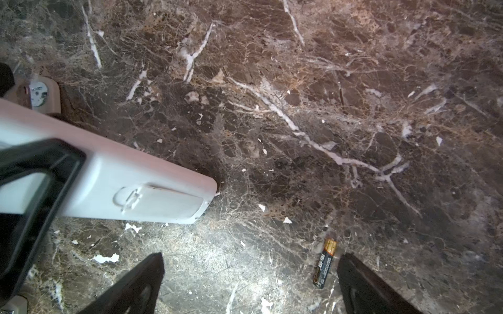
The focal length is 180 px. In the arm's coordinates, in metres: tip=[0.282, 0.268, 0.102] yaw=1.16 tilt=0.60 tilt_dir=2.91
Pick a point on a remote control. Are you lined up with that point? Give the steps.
Remote control: pixel (122, 185)
Going straight down, the gripper lands at: (257, 226)
Gap right in the image ≈ -0.076 m
Gap up in the image ≈ 0.040 m
Image right, in the arm's axes = (cos(yaw), sin(yaw)) = (cos(1.16), sin(1.16)) = (0.399, 0.917)
Image up, in the arm's axes = (-sin(yaw), cos(yaw)) = (-0.917, 0.399)
Move = gap right * image right + gap up * image up = -0.076 * (0.399, 0.917) + 0.040 * (-0.917, 0.399) = (-0.067, -0.054) m
New position = tip + move = (0.282, 0.268) + (-0.067, -0.054) = (0.215, 0.214) m
Distance to move = sqrt((-0.067)^2 + (-0.054)^2) = 0.086 m
Lined up (within 0.02 m)? 0.086 >= 0.02, so no
